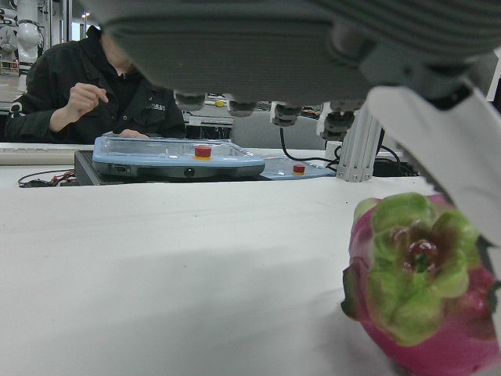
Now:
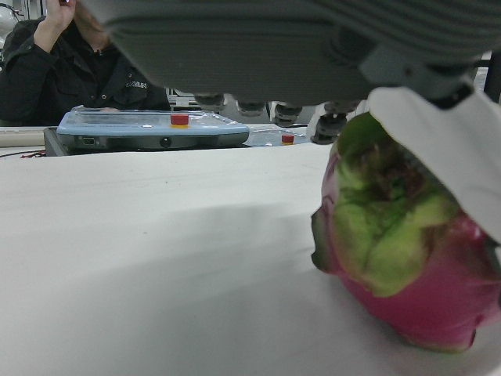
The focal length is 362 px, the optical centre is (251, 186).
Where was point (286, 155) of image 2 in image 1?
[301, 190]
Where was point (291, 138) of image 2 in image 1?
[302, 168]
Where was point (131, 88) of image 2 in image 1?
[151, 110]
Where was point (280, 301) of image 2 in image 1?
[304, 338]
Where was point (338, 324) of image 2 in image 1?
[353, 362]
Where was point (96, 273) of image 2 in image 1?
[149, 306]
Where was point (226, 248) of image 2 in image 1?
[255, 286]
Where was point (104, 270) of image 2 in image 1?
[155, 303]
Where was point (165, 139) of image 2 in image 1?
[189, 169]
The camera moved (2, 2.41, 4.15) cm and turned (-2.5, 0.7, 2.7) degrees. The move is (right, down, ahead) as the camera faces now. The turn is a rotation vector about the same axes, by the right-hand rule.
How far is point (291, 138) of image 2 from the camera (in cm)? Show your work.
In image 1: (302, 168)
Lens distortion: small
Corrected for the turn = (302, 168) rotated by (2.5, -0.7, -2.7) degrees = (296, 150)
Shift in y = 150 - 138 = 12 px
Pixels from centre = 150 - 186 = -36 px
Depth = (focal length * move down - pixels from centre * move ahead) / shift = (362 * 2.41 - (-36) * 4.15) / 12 = (872.42 - (-149.4)) / 12 = 1021.82 / 12 = 85.2 cm
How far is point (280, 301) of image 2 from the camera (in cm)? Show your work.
In image 1: (304, 338)
Lens distortion: small
Corrected for the turn = (304, 338) rotated by (2.5, -0.7, -2.7) degrees = (305, 317)
Shift in x = 305 - 280 = 25 px
Pixels from centre = 305 - 251 = 54 px
Depth = (focal length * move right - pixels from centre * move ahead) / shift = (362 * 2 - 54 * 4.15) / 25 = (724 - 224.1) / 25 = 499.9 / 25 = 20.0 cm
